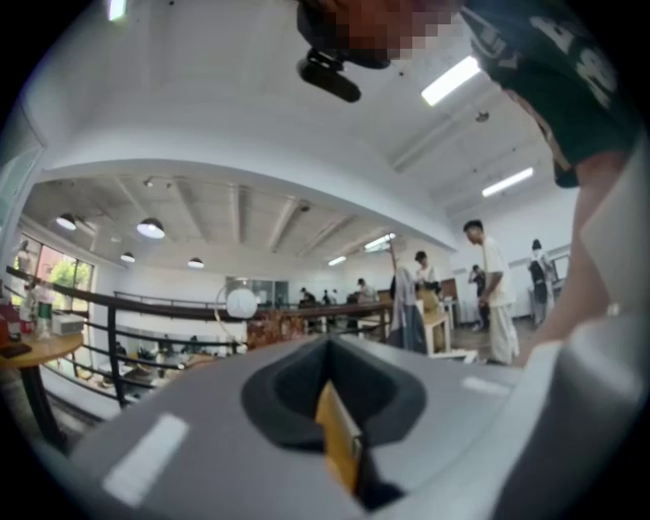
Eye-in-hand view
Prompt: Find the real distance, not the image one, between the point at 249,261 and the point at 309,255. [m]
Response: Estimated: 2.55 m.

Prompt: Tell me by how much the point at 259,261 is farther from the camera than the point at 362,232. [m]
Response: My estimate is 0.95 m.

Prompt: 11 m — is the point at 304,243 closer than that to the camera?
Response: Yes.

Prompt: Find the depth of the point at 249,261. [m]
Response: About 5.76 m.

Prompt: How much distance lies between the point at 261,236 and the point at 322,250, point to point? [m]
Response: ~2.58 m

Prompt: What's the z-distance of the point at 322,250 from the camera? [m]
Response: 6.60 m, roughly.

